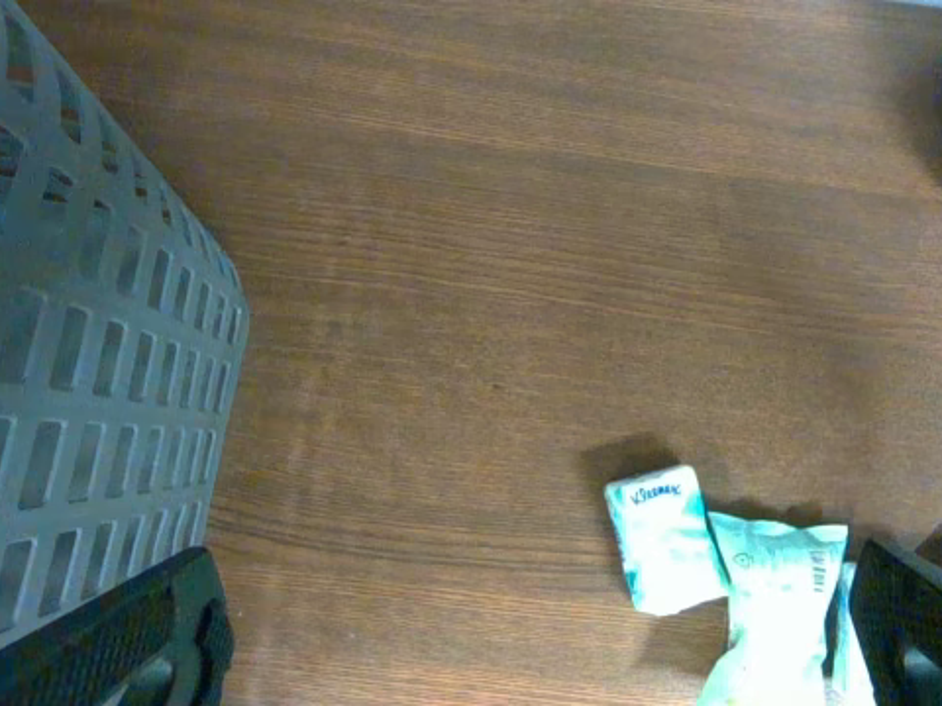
Q1. If I wanted my jaws lined up with the grey perforated plastic bin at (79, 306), how far would I slide sideways?
A1. Around 6.1 inches left.

Q2. Would the hand remain short of the grey perforated plastic bin following a 11 inches forward move along its axis?
A2. No.

